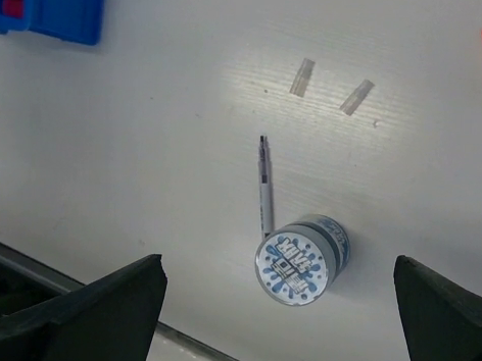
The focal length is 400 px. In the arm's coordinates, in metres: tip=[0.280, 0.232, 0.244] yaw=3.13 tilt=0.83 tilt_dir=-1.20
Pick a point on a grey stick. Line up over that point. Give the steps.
Grey stick: pixel (262, 182)
Where the gripper would land: (383, 208)
Offset right in the picture ≈ -0.114 m
Offset up in the picture ≈ 0.022 m
Picture right, in the arm's axes = (cos(yaw), sin(yaw)) = (cos(3.13), sin(3.13)) = (-1.000, 0.012)
Picture up, in the arm's axes = (-sin(yaw), cos(yaw)) = (-0.012, -1.000)
Move = offset right * picture right + offset up * picture up = -0.114 * (-1.000, 0.012) + 0.022 * (-0.012, -1.000) = (0.114, -0.023) m
Goal = tip + move = (0.280, 0.232) + (0.114, -0.023) = (0.394, 0.209) m
Distance to move = sqrt(0.114^2 + (-0.023)^2) = 0.116 m
Already lined up (within 0.02 m)? 0.116 >= 0.02, so no
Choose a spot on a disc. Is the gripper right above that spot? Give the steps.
Disc: pixel (295, 261)
Where the gripper would land: (383, 208)
Offset right in the picture ≈ -0.057 m
Offset up in the picture ≈ -0.038 m
Picture right, in the arm's axes = (cos(yaw), sin(yaw)) = (cos(3.13), sin(3.13)) = (-1.000, 0.012)
Picture up, in the arm's axes = (-sin(yaw), cos(yaw)) = (-0.012, -1.000)
Move = offset right * picture right + offset up * picture up = -0.057 * (-1.000, 0.012) + (-0.038) * (-0.012, -1.000) = (0.057, 0.037) m
Goal = tip + move = (0.280, 0.232) + (0.057, 0.037) = (0.337, 0.269) m
Distance to move = sqrt(0.057^2 + 0.037^2) = 0.068 m
Lined up (within 0.02 m)? 0.068 >= 0.02, so no
